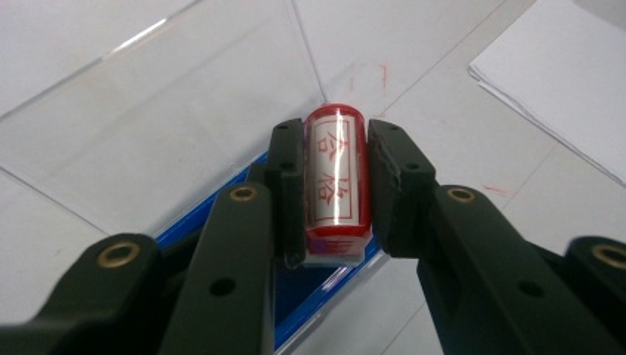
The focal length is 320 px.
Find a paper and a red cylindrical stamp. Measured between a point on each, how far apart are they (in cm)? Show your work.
Paper: pixel (551, 67), depth ≈ 21.9 cm
Red cylindrical stamp: pixel (335, 148), depth ≈ 10.5 cm
Difference across the image ≈ 17.0 cm
Depth difference = 21.9 - 10.5 = 11.4 cm
Straight-line distance = √(difference across the image² + depth difference²) = √(17.0² + 11.4²) = 20.5 cm
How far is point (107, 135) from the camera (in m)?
0.21
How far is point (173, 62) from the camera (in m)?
0.23
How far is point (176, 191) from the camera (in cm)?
19.6
